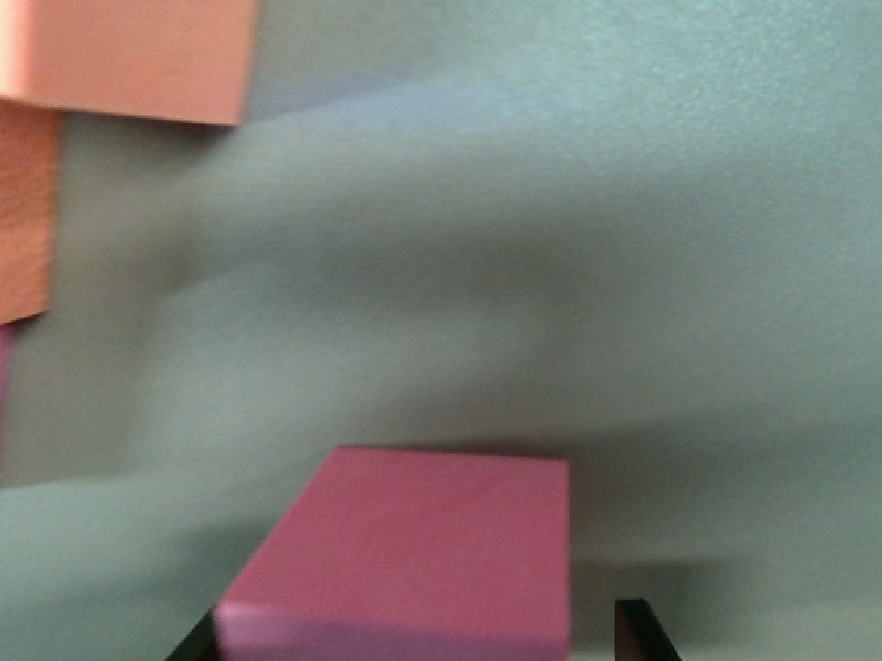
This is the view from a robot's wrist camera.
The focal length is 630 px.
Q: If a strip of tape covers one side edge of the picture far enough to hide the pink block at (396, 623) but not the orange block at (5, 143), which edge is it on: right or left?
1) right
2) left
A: 1
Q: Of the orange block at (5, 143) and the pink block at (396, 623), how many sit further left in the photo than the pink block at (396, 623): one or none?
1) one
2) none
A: 1
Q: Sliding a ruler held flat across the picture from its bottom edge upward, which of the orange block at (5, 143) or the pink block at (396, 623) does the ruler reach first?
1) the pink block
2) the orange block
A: 1
